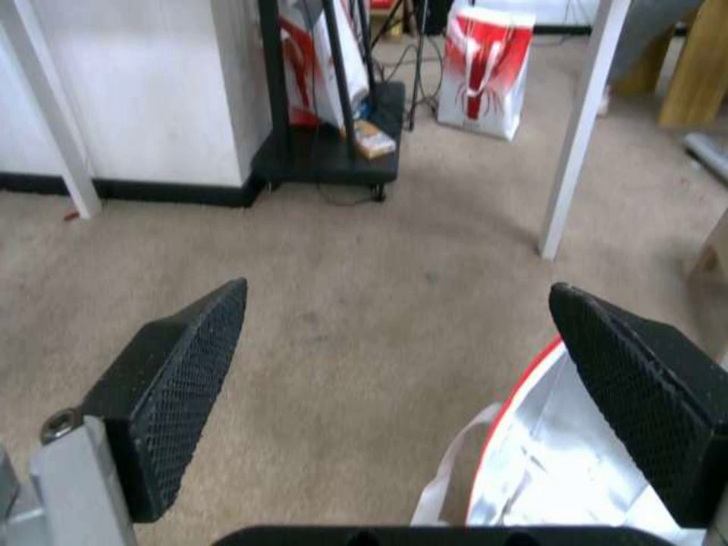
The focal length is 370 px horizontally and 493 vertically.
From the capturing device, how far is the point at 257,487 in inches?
20.10

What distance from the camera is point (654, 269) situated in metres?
0.841

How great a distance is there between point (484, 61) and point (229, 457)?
3.890ft

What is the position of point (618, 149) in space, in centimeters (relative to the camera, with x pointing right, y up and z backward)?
(88.2, 33.3, -128.4)

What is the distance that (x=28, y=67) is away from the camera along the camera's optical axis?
813mm

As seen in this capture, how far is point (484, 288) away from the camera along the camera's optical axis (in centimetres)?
80.2

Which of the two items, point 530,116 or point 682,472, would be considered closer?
point 682,472

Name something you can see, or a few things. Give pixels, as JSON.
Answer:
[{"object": "white handle", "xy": [447, 471]}]

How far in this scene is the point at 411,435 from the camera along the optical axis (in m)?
0.572

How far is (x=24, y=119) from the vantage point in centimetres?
97.0

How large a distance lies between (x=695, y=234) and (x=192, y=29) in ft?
4.232

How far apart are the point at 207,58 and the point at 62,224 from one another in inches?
20.99

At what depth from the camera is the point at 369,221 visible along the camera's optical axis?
0.970 meters

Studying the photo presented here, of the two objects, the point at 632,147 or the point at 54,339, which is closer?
the point at 54,339

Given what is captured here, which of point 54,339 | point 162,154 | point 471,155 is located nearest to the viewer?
point 54,339

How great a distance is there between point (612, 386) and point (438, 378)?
571mm

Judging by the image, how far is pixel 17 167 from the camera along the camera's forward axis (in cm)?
104.0

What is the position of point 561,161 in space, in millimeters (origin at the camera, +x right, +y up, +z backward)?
(419, 185, -792)
